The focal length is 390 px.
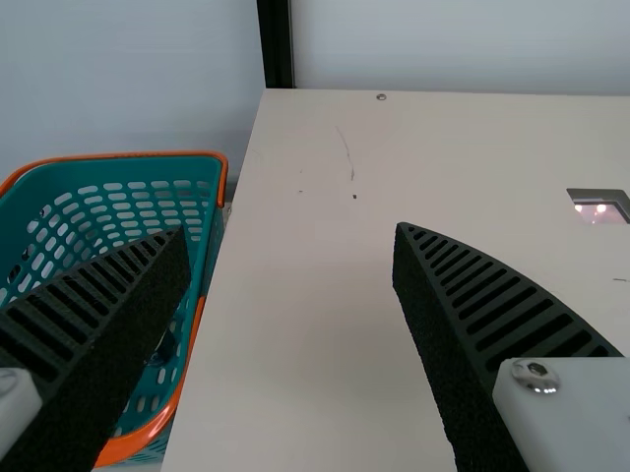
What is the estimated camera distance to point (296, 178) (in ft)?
1.414

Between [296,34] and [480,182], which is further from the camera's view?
[296,34]

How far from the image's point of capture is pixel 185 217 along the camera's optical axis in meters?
0.606

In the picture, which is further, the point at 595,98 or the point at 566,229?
the point at 595,98

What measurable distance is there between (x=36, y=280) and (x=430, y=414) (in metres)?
0.487

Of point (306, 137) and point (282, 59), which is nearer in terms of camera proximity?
point (306, 137)

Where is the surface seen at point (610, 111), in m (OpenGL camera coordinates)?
(0.405, 0.162, -0.520)

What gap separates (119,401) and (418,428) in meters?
0.228

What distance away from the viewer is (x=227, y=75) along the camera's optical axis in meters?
0.602

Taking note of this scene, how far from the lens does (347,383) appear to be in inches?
11.14

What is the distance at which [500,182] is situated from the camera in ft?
1.401

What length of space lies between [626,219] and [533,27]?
0.307 meters

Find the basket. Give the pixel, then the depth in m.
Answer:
[118, 159], 0.535 m

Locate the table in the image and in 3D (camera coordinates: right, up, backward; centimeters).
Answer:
(295,393), at (-1.4, -11.9, -27.8)

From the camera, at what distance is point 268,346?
302mm

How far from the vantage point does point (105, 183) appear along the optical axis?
554mm

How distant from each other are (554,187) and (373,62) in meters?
0.310

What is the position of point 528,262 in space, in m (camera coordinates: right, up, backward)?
(0.199, -0.030, -0.356)

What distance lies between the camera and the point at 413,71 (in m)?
0.581
